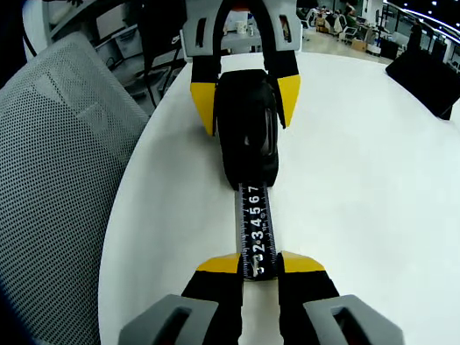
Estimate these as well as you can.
the tape measure at (257, 229) width: 23 millimetres
the tape measure at (257, 229) camera depth: 129 millimetres
